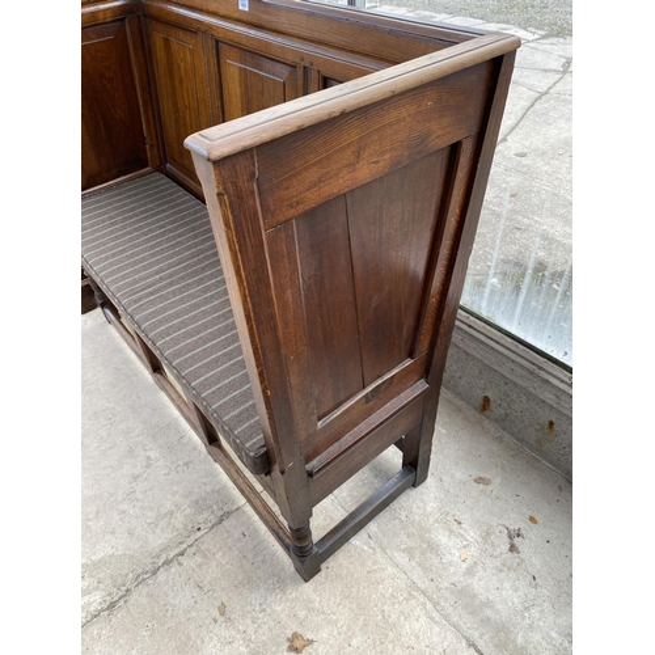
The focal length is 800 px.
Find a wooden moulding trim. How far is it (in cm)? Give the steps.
Position in the image: (345, 97)
Endpoints: (190, 149), (518, 39)
Apparent size = sqrt((518 - 190)**2 + (149 - 39)**2) = 346 px
Physical size ~ 50.8 cm
Depth = focal length * physical size / apparent size = 800 * 50.8 / 346 = 117.5 cm
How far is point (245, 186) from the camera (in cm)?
116.1
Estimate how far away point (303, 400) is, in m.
1.441
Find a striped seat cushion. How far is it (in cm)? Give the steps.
Position in the image: (176, 296)
Endpoints: (115, 186), (265, 469)
Apparent size = sqrt((265 - 115)**2 + (469 - 186)**2) = 320 px
Physical size ~ 76.0 cm
Depth = focal length * physical size / apparent size = 800 * 76.0 / 320 = 190.0 cm
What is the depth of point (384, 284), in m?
1.440
